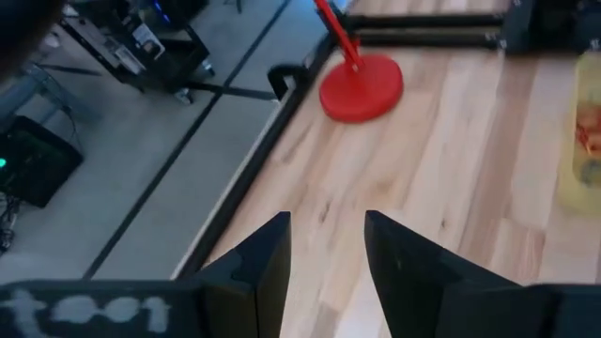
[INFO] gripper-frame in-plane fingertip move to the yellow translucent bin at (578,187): Right: 31 centimeters and down: 8 centimeters
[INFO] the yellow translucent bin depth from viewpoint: 35 centimeters
